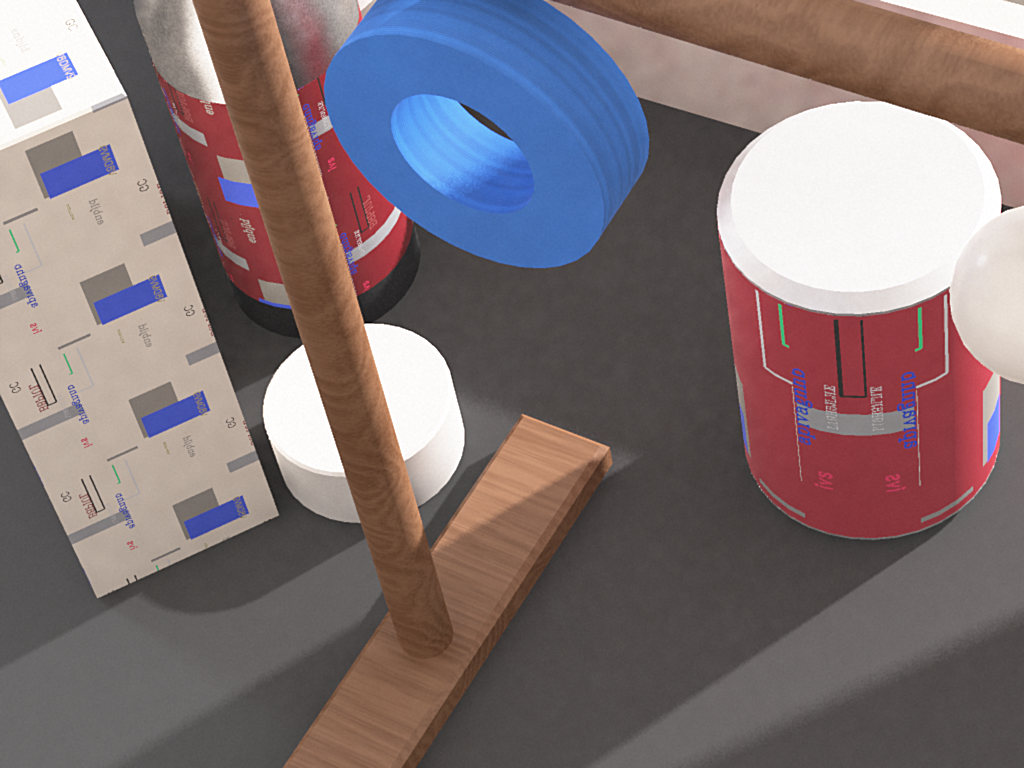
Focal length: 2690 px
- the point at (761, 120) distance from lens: 34.0 inches
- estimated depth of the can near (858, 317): 26.9 inches
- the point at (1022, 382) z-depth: 19.4 inches
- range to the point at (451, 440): 31.3 inches
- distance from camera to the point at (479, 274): 33.4 inches
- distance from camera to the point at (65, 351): 28.1 inches
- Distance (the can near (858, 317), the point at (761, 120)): 7.6 inches
